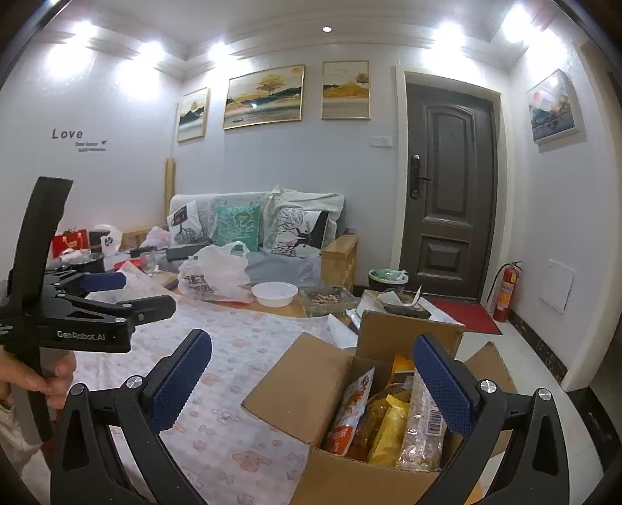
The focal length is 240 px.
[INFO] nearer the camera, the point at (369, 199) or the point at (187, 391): the point at (187, 391)
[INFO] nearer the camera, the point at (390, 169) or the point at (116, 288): the point at (116, 288)
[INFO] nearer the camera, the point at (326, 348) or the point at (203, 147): the point at (326, 348)
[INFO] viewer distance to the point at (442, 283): 1.95 meters
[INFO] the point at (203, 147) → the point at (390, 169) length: 1.78 meters
